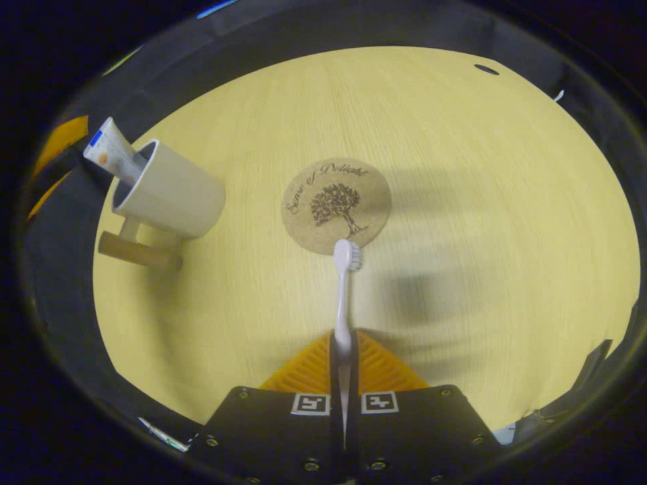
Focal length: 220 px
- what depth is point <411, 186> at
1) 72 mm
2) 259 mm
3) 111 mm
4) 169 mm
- 4)
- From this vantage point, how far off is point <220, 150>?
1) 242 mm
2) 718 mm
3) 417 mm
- 1)
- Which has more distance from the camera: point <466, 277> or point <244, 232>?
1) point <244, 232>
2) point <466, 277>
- 1)
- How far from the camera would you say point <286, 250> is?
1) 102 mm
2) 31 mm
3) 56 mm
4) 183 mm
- 4)
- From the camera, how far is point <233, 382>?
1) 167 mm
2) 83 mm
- 1)
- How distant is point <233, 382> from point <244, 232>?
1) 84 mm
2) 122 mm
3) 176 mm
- 3)
